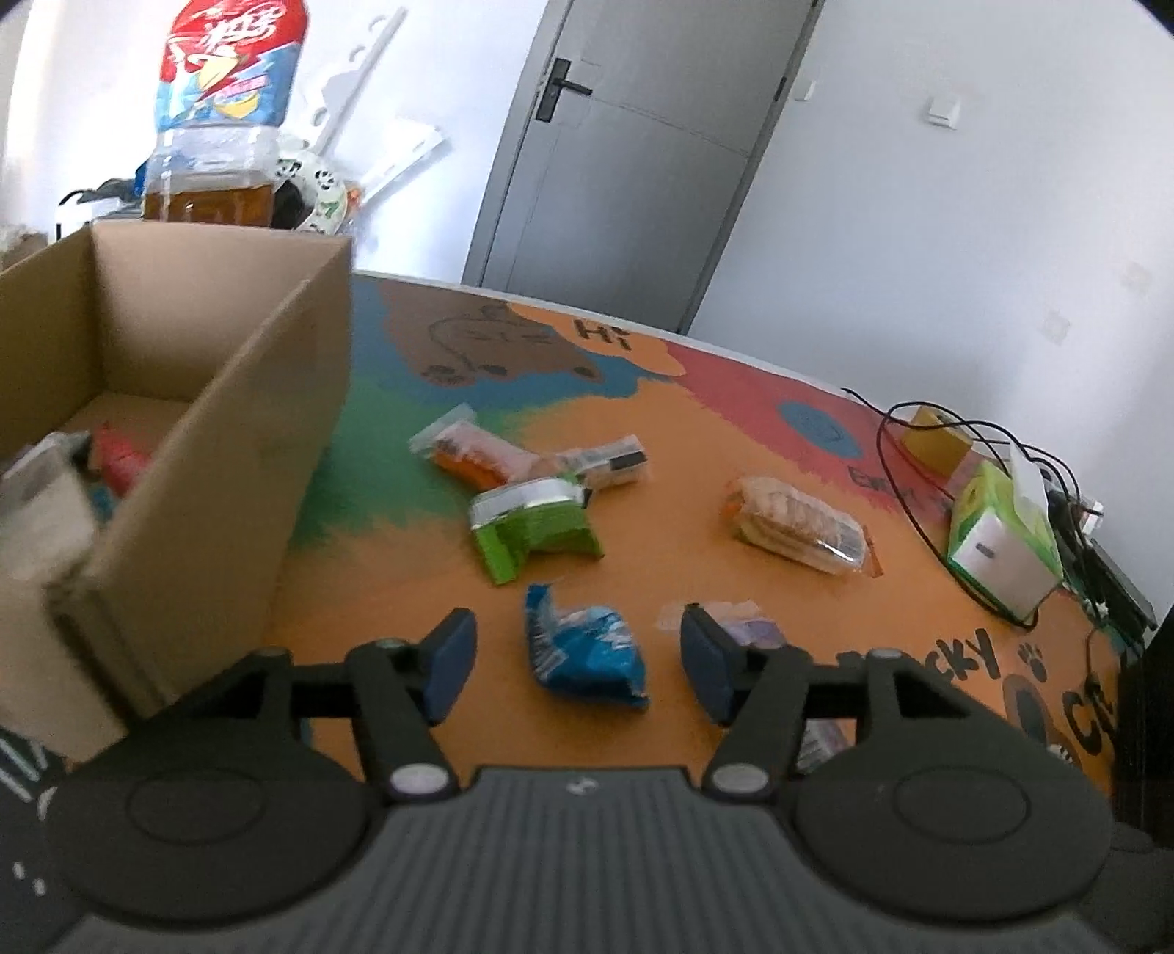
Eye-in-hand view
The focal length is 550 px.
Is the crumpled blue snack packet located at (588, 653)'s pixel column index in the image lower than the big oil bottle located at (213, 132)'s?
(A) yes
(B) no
B
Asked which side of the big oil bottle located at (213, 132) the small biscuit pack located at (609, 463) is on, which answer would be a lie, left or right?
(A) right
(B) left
B
